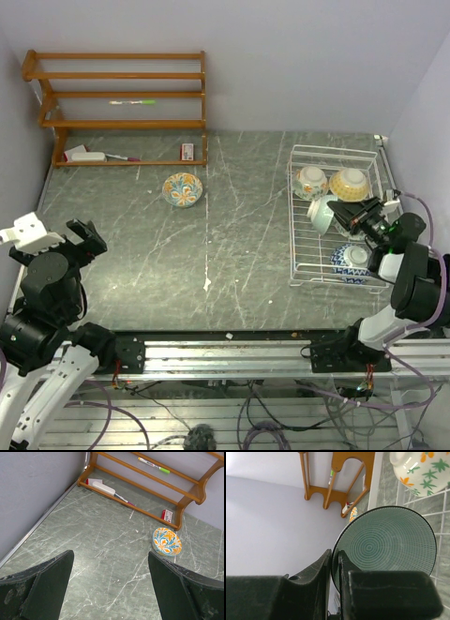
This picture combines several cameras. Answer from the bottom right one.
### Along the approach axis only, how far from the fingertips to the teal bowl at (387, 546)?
12 mm

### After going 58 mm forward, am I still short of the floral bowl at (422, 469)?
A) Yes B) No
A)

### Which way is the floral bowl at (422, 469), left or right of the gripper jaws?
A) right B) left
A)

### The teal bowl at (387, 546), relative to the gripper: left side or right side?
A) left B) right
B)

